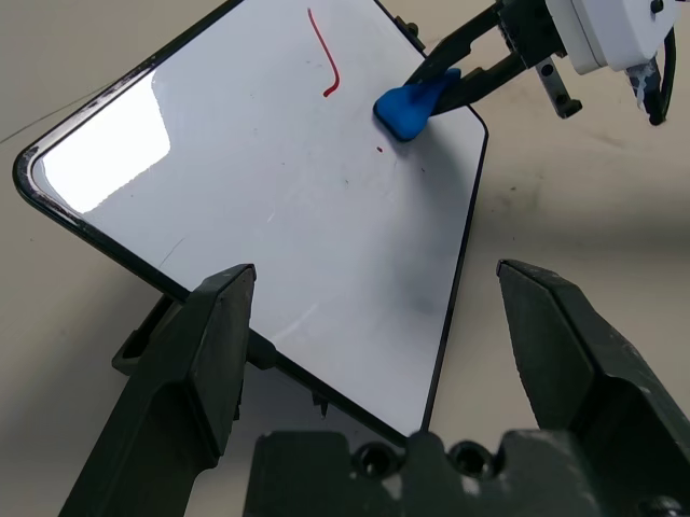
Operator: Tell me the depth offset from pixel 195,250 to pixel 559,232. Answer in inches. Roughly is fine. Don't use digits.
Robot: five inches
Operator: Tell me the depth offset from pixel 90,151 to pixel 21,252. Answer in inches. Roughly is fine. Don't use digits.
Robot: five inches
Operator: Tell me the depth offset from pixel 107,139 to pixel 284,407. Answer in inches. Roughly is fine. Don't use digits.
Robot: two inches
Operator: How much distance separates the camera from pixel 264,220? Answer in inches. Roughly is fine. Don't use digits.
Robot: eight inches
